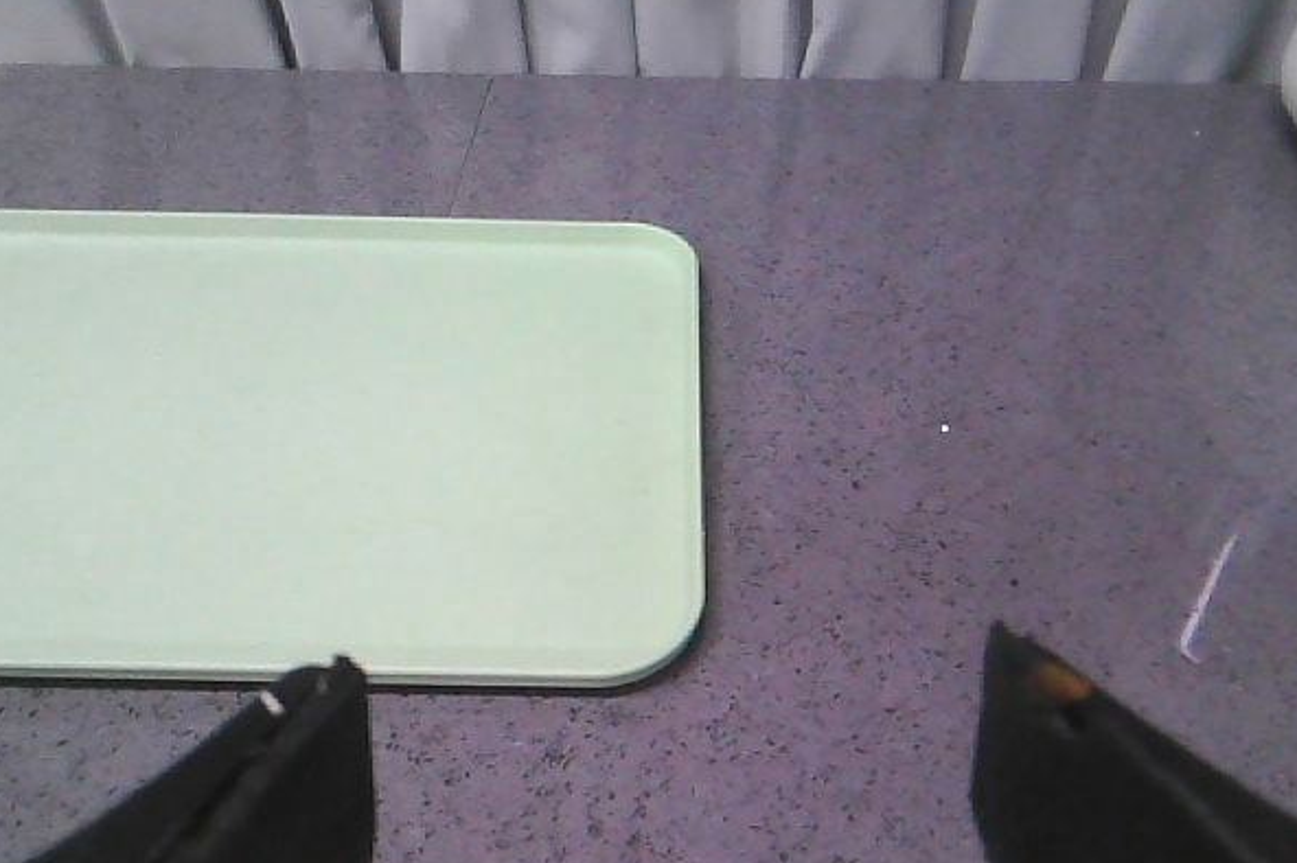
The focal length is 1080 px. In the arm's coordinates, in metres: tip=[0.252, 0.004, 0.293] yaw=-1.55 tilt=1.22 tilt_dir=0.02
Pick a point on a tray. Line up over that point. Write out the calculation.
Tray: at (261, 443)
Going straight down, the gripper lands: below the image
Offset right in the image ≈ -0.158 m
Offset up in the image ≈ 0.252 m
Image right, in the arm's axes = (cos(yaw), sin(yaw)) = (cos(-1.55), sin(-1.55)) = (0.021, -1.000)
Image up, in the arm's axes = (-sin(yaw), cos(yaw)) = (1.000, 0.021)
Move = offset right × image right + offset up × image up = -0.158 × (0.021, -1.000) + 0.252 × (1.000, 0.021) = (0.249, 0.163) m
New position = tip + move = (0.252, 0.004) + (0.249, 0.163) = (0.501, 0.167) m
Length of the move = √(0.249² + 0.163²) = 0.298 m
Lined up before moving (within 0.02 m)? 0.298 ≥ 0.02, so no
